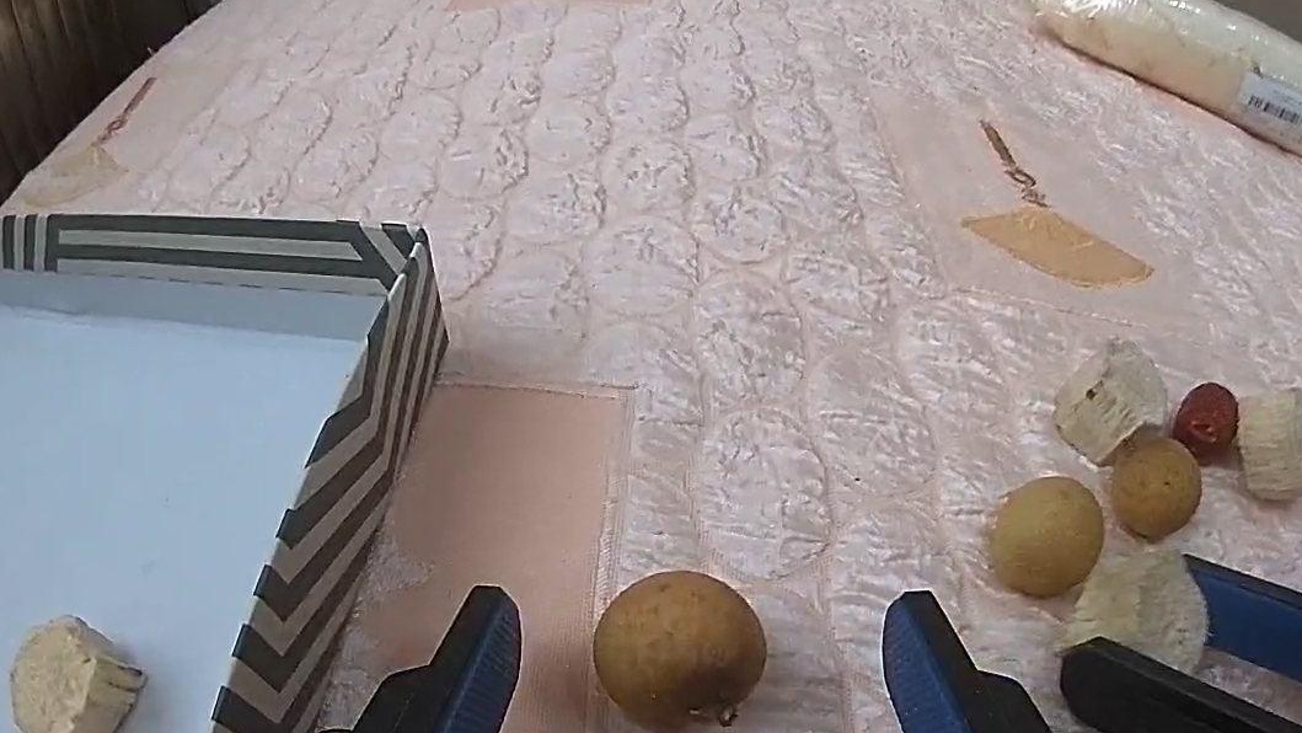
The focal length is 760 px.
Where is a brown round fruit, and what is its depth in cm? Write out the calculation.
Pixel: (679, 651)
Edges: (609, 605), (748, 697)
Apparent size = √((748 − 609)² + (697 − 605)²) = 167 px
Actual size ≈ 2.7 cm
Distance from the camera = focal length × actual size / apparent size = 760 × 2.7 / 167 = 12.3 cm
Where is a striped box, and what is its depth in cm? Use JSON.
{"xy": [365, 411], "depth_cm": 12.9}
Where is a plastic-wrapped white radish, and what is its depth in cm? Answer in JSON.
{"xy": [1232, 73], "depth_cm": 31.2}
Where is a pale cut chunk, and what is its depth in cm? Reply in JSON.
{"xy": [76, 684], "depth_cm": 9.6}
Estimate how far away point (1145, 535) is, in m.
0.16
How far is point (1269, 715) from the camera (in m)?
0.09
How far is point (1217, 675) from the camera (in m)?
0.14
